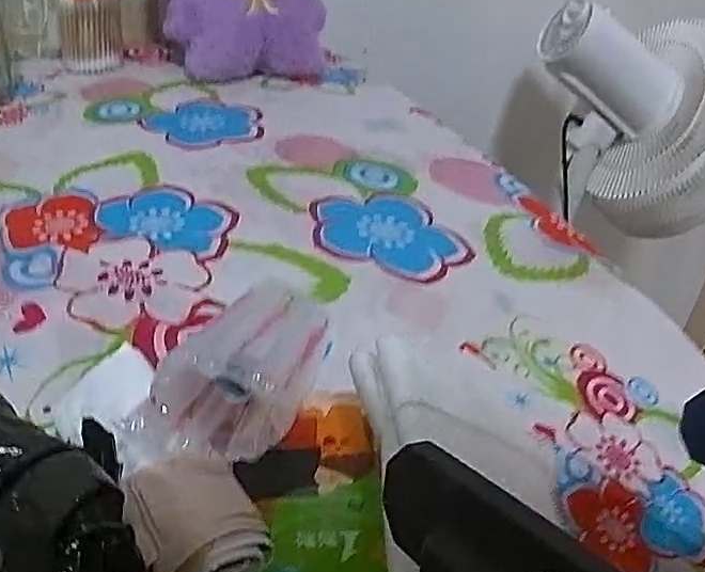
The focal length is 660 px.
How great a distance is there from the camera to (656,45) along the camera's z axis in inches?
28.27

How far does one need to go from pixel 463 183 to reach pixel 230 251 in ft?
0.551

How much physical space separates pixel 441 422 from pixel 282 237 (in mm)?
178

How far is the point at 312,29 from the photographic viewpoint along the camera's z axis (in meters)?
0.539

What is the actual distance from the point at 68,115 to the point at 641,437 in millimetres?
412

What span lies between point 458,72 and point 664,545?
0.686m

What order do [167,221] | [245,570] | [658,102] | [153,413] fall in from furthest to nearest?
[658,102] > [167,221] > [153,413] > [245,570]

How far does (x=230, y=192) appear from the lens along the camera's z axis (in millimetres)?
349

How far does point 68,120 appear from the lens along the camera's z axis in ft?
1.398

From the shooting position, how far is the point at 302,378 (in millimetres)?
189

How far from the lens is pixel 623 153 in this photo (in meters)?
0.717

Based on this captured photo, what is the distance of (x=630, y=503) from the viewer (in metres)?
0.212

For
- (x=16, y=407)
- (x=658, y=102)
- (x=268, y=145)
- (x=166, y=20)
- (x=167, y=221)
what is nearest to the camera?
(x=16, y=407)

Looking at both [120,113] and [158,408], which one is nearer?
[158,408]

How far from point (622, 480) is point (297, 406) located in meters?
0.127

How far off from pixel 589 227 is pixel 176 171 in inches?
33.55

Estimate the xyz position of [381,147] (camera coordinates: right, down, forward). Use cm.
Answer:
(2.2, -9.1, 43.0)

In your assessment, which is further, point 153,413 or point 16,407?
point 16,407

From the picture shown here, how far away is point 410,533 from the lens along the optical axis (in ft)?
0.319

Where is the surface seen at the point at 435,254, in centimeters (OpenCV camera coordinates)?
(4.1, -1.6, 32.3)

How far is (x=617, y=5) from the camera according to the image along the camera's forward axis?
83.1 cm

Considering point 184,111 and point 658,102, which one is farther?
point 658,102

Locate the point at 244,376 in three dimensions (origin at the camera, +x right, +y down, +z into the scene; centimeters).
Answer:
(-2.9, 2.4, 17.3)
